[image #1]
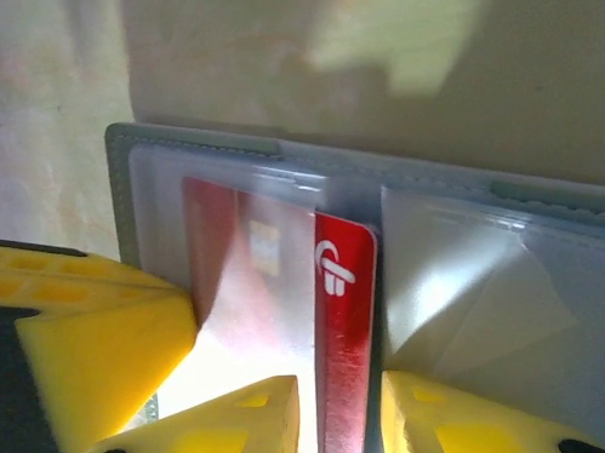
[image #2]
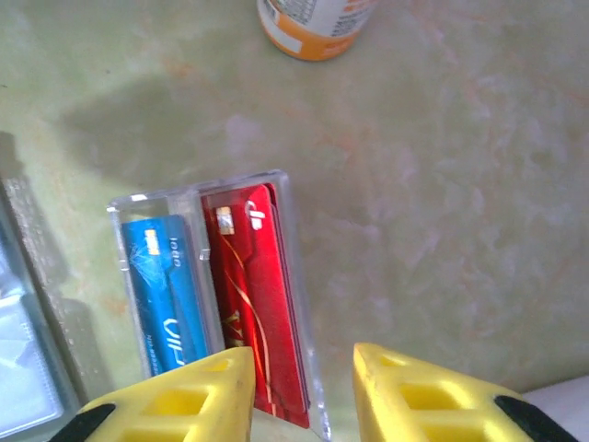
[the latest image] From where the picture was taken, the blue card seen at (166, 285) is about 5.9 inches away.
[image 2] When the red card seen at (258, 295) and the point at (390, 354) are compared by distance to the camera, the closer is the point at (390, 354).
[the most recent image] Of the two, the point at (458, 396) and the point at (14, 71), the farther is the point at (14, 71).
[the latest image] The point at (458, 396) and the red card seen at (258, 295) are 3.3 inches apart.
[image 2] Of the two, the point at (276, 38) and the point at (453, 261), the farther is the point at (453, 261).
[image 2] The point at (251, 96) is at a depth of 7.1 inches.
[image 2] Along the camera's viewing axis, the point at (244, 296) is 5.5 inches out.
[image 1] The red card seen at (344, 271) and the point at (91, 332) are 2.1 inches apart.
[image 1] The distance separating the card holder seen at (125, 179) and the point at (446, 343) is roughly 3.8 inches.
